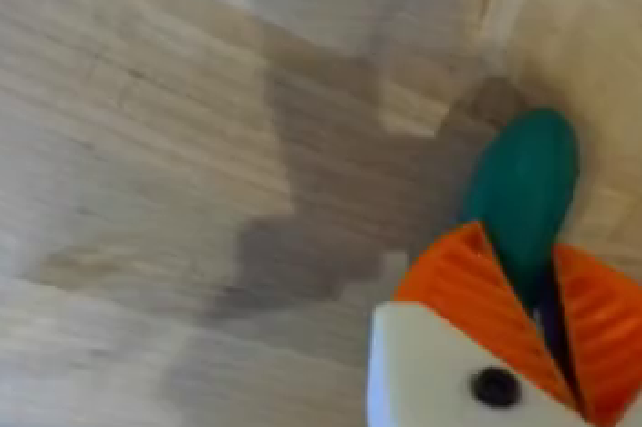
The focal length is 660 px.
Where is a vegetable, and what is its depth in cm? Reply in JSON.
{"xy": [524, 197], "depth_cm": 19.5}
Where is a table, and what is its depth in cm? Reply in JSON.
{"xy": [51, 166], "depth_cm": 17.7}
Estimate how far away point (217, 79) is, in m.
0.18
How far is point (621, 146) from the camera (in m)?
0.23
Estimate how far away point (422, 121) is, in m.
0.20
